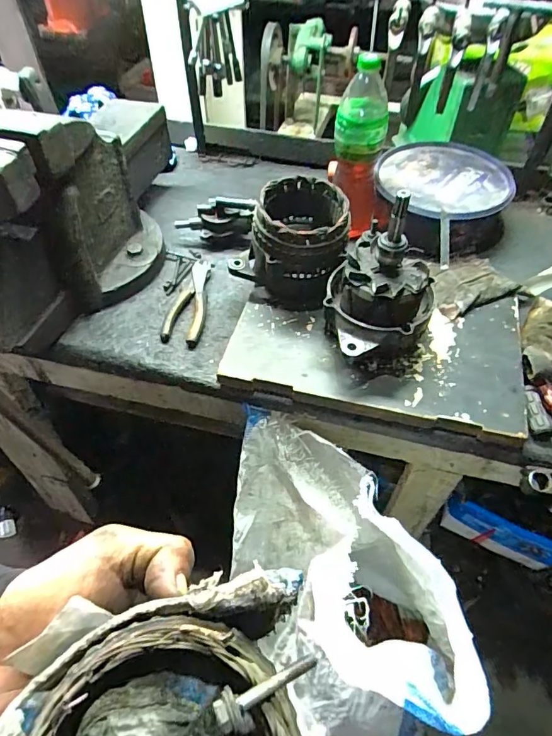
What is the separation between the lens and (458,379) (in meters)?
0.59

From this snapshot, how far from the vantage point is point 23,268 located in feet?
1.82

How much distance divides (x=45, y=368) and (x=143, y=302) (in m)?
0.18

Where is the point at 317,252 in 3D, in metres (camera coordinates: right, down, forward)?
(0.054, -0.150, 0.602)

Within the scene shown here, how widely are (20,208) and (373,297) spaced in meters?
0.40

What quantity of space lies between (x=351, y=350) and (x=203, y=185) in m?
0.60

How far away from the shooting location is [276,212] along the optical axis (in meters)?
0.67

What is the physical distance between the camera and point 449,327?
650 millimetres

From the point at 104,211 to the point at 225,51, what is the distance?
37.5 cm

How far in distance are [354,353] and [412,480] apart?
10.27 inches

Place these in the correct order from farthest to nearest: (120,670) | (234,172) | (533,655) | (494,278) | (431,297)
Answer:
(533,655)
(234,172)
(494,278)
(431,297)
(120,670)

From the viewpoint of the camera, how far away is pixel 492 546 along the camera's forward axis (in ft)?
2.79

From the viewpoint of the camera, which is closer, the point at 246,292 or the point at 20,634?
the point at 20,634

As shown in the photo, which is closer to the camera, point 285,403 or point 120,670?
point 120,670

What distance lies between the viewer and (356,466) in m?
0.62

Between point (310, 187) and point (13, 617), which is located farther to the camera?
point (310, 187)

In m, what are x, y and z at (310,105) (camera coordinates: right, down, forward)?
(0.094, -0.720, 1.270)

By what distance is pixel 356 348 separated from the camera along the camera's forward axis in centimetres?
54.6

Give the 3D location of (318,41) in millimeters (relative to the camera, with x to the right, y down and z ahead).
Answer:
(97, -746, 1058)

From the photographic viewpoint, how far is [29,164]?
1.544ft

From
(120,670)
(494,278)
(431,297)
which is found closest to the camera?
(120,670)

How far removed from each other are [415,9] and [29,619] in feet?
2.86

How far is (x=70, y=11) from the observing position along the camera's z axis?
1.04 metres
